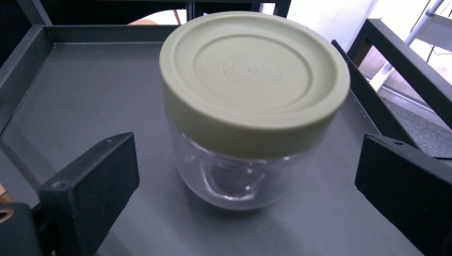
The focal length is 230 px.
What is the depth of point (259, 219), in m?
0.141
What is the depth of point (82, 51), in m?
0.228
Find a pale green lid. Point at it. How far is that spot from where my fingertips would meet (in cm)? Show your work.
Where the fingertips would meet: at (243, 141), depth ≈ 11.2 cm
Pale green lid: at (255, 73), depth ≈ 10.0 cm
Ahead = object depth − fingertip depth = 10.0 − 11.2 = -1.2 cm
Right of the fingertips ≈ 0.4 cm
Down from the fingertips ≈ -3.0 cm
Distance = √(ahead² + right² + down²) = √((-1.2)² + 0.4² + (-3.0)²) = 3.3 cm
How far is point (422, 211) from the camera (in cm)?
6.7
